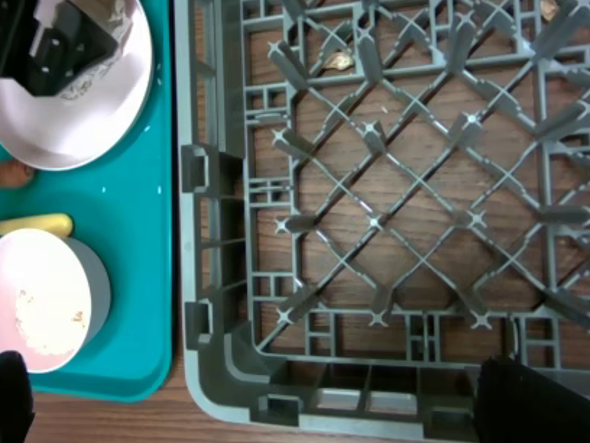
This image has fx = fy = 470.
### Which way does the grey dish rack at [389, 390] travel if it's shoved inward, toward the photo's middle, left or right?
left

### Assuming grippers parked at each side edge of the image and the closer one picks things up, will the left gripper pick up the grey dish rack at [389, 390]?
no

